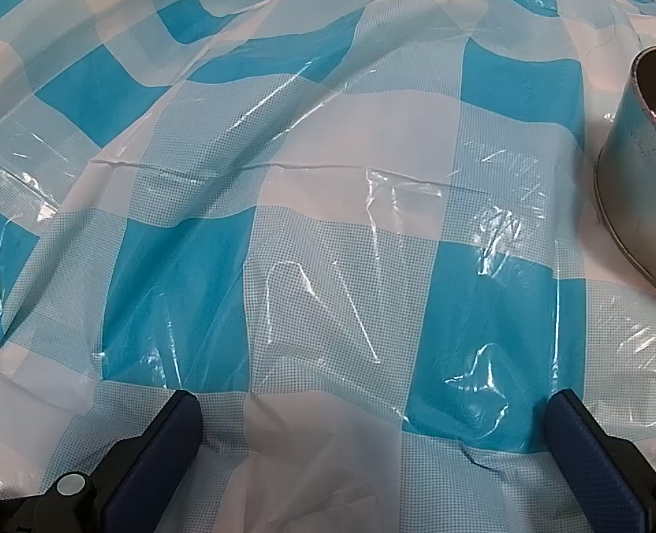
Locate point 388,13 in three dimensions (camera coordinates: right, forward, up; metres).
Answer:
(0.021, 0.141, 0.098)

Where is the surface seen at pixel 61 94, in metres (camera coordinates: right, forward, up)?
(-0.123, 0.153, 0.078)

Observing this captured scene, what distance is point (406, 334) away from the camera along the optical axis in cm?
10.7

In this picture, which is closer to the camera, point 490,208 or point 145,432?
point 145,432

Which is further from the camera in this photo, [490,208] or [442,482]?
[490,208]

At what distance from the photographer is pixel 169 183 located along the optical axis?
118 mm

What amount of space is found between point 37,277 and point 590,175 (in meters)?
0.20

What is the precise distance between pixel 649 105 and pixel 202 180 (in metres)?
0.17

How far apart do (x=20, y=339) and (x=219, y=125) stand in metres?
0.10

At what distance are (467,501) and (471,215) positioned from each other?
0.08 m

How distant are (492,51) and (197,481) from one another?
192 mm

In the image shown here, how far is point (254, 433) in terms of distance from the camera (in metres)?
0.10

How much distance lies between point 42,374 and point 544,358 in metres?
0.15

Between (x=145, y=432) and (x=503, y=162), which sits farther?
(x=503, y=162)

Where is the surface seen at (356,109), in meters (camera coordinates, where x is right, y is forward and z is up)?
(0.009, 0.136, 0.053)

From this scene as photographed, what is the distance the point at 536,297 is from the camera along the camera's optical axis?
0.11 m

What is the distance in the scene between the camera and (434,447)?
9.3 cm

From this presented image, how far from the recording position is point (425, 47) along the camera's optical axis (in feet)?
0.49

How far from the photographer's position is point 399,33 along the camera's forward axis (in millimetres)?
143

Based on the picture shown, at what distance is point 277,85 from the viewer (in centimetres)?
12.5

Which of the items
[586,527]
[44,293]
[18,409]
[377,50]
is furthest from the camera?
[377,50]

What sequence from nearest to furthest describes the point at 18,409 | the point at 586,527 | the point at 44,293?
1. the point at 586,527
2. the point at 18,409
3. the point at 44,293

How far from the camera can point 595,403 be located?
0.289ft
